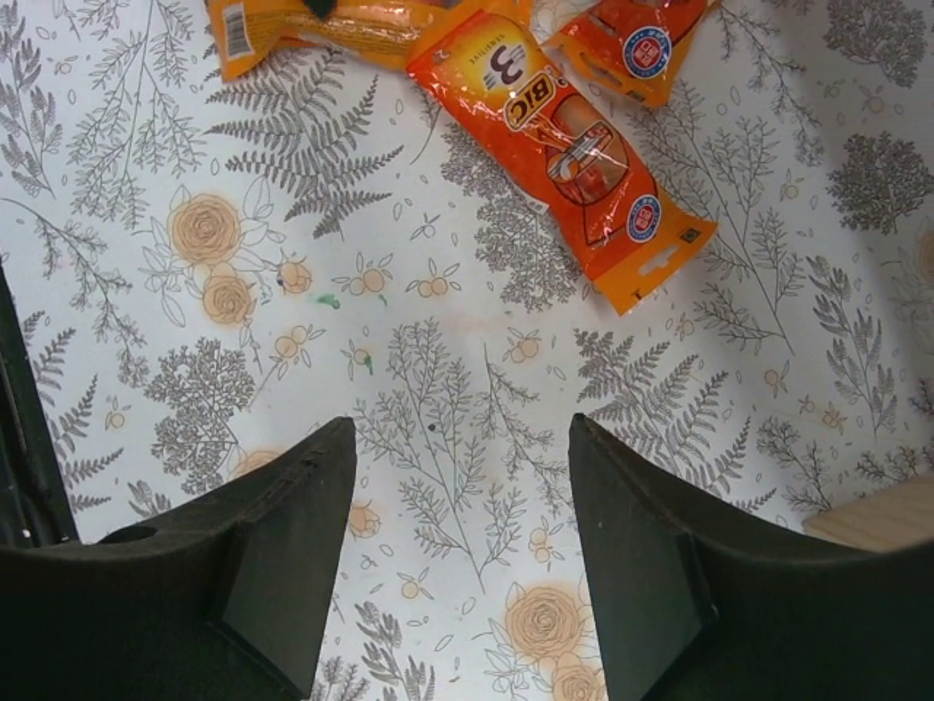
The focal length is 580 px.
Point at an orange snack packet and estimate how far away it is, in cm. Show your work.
Pixel: (482, 62)
Edge pixels: (515, 181), (596, 110)
Size in the image = √((596 − 515)² + (181 − 110)²) = 108 px
Physical size ≈ 5.5 cm
Distance = focal length × physical size ÷ size in the image = 580 × 5.5 ÷ 108 = 29.5 cm
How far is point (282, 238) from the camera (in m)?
0.320
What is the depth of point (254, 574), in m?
0.079
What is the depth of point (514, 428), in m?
0.321
